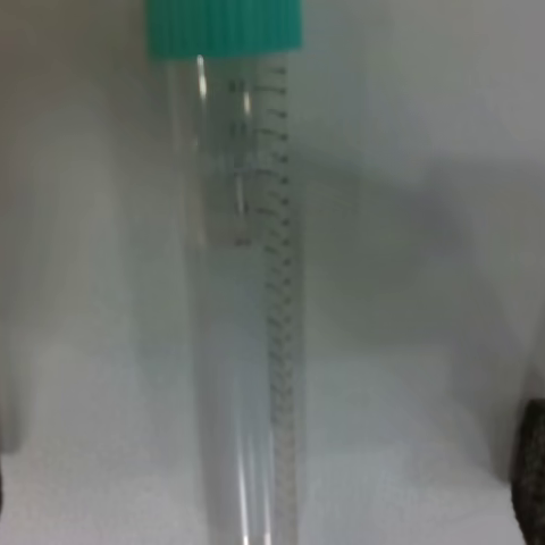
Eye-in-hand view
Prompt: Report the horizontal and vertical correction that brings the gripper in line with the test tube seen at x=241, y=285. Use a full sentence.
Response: The lateral and vertical move bringing the gripper in line with the test tube seen at x=241, y=285 is 1 mm to the left and 23 mm up.

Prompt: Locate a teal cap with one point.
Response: x=224, y=24

